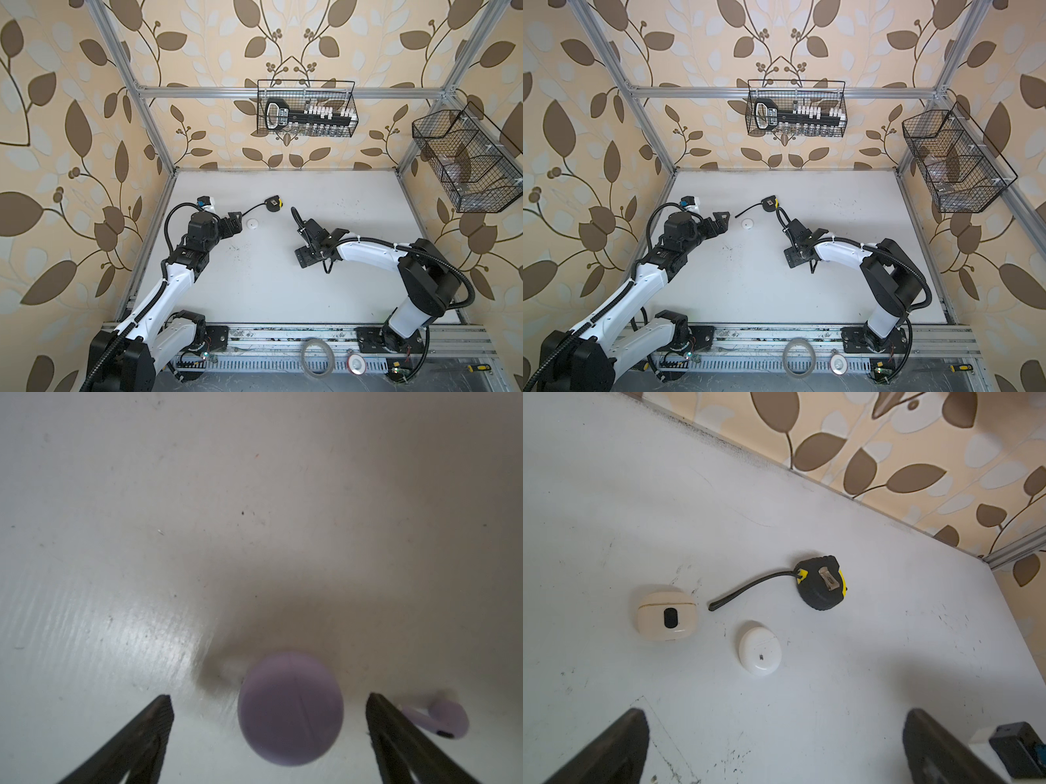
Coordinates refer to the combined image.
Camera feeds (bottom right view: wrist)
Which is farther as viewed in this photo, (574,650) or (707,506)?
(707,506)

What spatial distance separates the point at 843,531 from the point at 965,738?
1.175 feet

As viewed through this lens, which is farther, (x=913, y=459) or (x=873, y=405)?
(x=913, y=459)

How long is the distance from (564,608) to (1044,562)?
1.006 m

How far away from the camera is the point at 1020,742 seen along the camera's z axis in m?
0.236

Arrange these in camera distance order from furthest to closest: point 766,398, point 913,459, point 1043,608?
point 1043,608 > point 913,459 > point 766,398

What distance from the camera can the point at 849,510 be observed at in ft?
1.730

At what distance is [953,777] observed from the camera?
0.073 meters

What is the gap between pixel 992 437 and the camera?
19.00 inches

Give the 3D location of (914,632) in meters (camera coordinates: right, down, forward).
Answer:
(0.225, 0.070, 0.463)

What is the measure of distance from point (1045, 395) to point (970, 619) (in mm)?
387

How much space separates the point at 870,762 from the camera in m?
0.317

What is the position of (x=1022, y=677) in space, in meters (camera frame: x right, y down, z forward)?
(0.499, 0.175, 0.572)

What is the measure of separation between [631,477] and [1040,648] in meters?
0.948

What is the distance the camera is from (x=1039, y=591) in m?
0.703

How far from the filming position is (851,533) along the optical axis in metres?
0.497

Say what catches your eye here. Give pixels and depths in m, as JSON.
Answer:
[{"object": "tape measure", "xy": [821, 585], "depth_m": 0.355}, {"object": "cream case", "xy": [665, 613], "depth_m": 0.247}, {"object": "white case", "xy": [759, 648], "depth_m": 0.286}]

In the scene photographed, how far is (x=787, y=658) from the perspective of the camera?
0.319m
